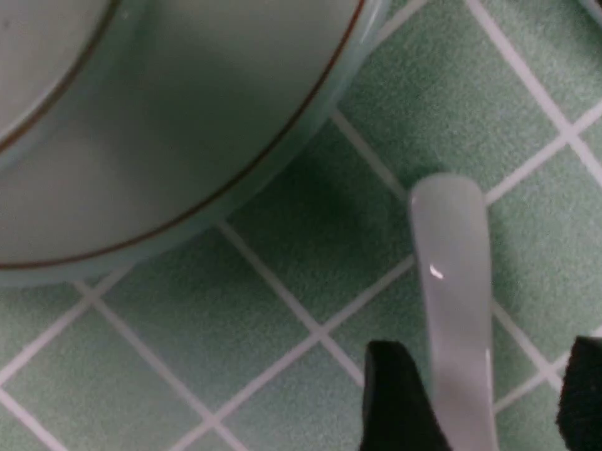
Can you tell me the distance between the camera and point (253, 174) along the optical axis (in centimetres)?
12.7

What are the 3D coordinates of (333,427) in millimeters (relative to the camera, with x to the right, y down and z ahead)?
(9, 57, 161)

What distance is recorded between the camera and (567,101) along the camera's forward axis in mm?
141

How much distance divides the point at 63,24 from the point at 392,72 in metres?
0.075

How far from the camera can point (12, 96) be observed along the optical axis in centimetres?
12.5

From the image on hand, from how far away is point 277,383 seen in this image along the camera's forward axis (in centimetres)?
15.7

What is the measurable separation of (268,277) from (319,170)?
0.032 meters

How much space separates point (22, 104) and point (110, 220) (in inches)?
1.26

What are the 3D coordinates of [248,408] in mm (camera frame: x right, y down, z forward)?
(-15, 52, 159)

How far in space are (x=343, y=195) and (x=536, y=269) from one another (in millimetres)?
54

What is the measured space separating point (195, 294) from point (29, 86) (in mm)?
64

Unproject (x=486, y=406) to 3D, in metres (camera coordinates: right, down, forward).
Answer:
(0.051, 0.050, 0.159)

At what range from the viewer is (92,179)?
0.128 metres

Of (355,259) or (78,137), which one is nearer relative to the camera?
(78,137)

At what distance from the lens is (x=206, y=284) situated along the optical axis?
0.150 m

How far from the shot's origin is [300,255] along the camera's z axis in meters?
0.149

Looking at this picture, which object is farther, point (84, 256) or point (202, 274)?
point (202, 274)

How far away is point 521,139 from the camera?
14.3 cm

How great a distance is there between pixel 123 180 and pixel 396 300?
0.076 metres

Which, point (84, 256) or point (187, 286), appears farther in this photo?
point (187, 286)

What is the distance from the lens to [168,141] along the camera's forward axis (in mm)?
127
